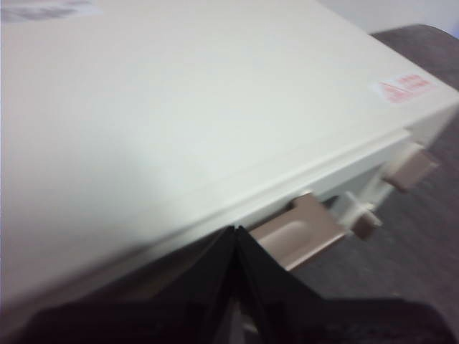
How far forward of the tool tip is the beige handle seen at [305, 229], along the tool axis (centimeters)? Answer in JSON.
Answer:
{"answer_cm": 1.7}
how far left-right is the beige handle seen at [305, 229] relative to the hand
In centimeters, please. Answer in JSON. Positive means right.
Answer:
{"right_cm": 2.9}
